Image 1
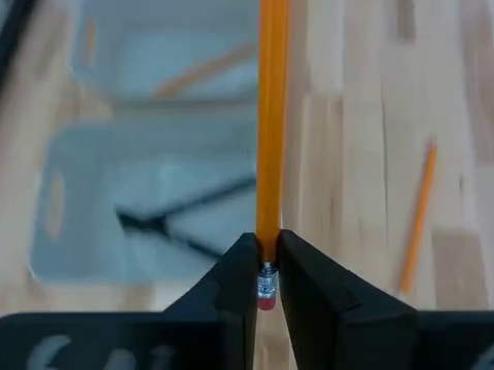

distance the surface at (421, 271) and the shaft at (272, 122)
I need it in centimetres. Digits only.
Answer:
29.7
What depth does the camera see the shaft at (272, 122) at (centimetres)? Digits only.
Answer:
8.7
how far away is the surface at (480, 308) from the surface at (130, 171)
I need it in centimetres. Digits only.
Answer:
36.3
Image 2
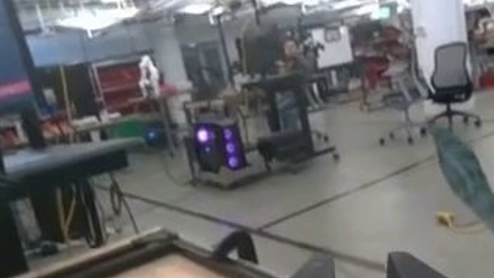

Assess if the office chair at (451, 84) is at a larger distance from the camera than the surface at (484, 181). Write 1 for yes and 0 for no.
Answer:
1
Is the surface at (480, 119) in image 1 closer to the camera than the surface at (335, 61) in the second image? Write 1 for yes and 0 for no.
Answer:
1
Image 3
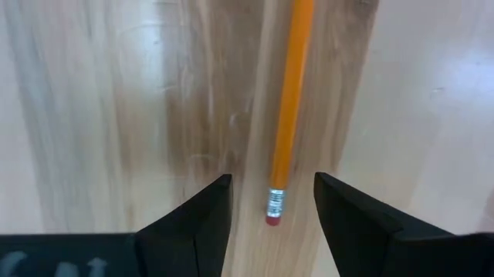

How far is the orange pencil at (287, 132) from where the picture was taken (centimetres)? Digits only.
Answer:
10.7
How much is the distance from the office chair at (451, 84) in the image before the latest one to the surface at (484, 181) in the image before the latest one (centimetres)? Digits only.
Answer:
611.1
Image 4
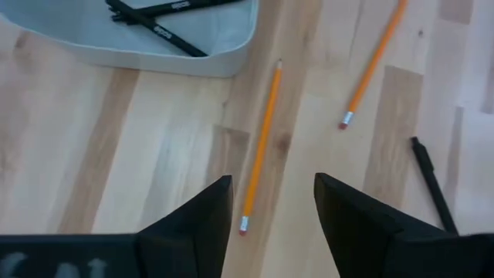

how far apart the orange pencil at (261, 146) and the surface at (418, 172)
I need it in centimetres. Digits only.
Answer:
17.7
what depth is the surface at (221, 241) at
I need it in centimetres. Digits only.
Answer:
8.5
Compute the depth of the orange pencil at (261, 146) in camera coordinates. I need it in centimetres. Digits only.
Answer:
26.4
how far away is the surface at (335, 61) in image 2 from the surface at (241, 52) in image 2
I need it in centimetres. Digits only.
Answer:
137.7
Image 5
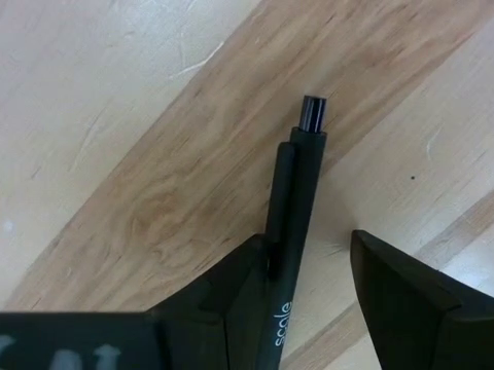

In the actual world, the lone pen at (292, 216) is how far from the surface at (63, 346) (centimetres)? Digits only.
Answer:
6.5
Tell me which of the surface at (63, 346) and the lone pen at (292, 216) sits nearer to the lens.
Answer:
surface at (63, 346)
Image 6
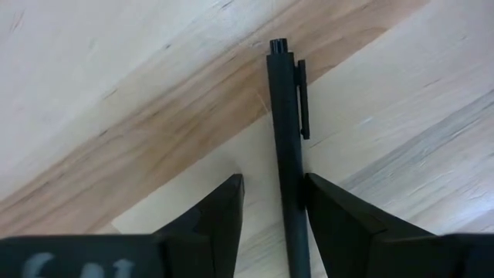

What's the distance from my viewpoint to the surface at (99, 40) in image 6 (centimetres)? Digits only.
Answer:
8.7
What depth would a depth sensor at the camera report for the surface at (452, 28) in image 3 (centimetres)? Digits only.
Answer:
10.2
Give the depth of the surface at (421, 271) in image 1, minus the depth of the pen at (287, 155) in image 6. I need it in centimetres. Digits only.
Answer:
22.3
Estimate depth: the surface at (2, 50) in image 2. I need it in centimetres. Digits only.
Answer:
106.5
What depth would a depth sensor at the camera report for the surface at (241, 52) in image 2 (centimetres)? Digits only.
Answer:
552.3
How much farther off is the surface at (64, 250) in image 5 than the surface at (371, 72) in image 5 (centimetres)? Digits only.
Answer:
2.2
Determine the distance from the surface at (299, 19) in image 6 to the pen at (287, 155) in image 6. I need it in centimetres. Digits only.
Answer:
4.8
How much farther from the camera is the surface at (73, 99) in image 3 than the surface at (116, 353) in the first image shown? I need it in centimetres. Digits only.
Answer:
6.0
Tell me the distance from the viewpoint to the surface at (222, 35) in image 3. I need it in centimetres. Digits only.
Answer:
9.4
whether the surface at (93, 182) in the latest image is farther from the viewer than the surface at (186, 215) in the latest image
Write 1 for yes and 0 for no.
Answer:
1
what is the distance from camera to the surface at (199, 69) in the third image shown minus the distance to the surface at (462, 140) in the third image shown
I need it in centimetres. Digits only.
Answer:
-2.3
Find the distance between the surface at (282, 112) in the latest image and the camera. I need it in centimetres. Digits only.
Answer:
9.0
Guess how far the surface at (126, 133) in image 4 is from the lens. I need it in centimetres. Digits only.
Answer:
25.8
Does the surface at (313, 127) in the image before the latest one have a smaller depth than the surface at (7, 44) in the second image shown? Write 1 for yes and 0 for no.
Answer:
1
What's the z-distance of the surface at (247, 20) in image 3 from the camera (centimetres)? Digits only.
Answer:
9.4
